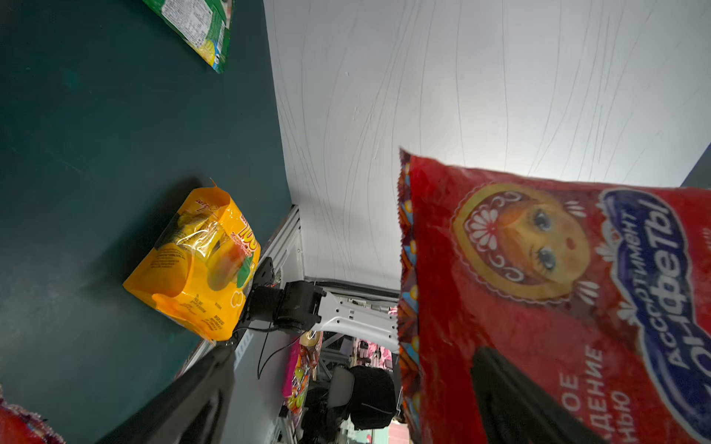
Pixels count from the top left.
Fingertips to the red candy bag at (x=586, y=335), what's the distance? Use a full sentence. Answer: The red candy bag lies roughly 11.0 cm from the fingertips.
